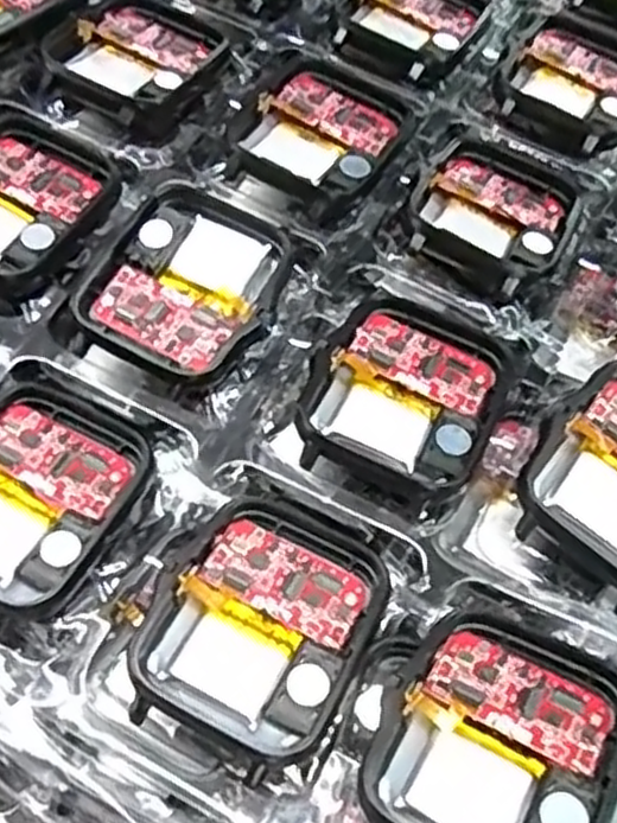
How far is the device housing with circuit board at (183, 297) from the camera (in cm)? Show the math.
Edge pixels: (240, 208), (136, 363)
Real size ≈ 4.1 cm
Size in the image = sqrt((240 - 136)^2 + (363 - 208)^2) = 187 px
Focal length ≈ 850 px
Distance from the camera = focal length * real size / size in the image = 850 * 4.1 / 187 = 18.6 cm
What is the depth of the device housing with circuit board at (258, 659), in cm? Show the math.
Edge pixels: (314, 511), (203, 738)
Real size ≈ 4.6 cm
Size in the image = sqrt((314 - 203)^2 + (738 - 511)^2) = 253 px
Distance from the camera = focal length * real size / size in the image = 850 * 4.6 / 253 = 15.5 cm
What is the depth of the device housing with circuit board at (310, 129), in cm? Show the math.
Edge pixels: (353, 71), (270, 207)
Real size ≈ 4.0 cm
Size in the image = sqrt((353 - 270)^2 + (207 - 71)^2) = 159 px
Distance from the camera = focal length * real size / size in the image = 850 * 4.0 / 159 = 21.4 cm
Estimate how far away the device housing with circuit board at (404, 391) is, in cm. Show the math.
Edge pixels: (308, 367), (490, 436)
Real size ≈ 4.0 cm
Size in the image = sqrt((490 - 308)^2 + (436 - 367)^2) = 195 px
Distance from the camera = focal length * real size / size in the image = 850 * 4.0 / 195 = 17.4 cm
